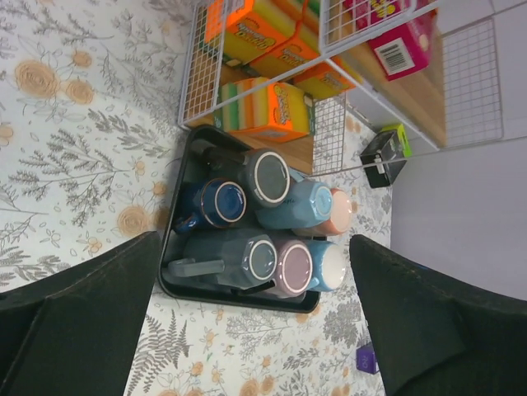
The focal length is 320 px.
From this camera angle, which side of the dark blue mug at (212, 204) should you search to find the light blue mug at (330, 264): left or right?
right

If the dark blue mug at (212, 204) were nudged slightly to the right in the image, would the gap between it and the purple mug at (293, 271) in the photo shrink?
yes

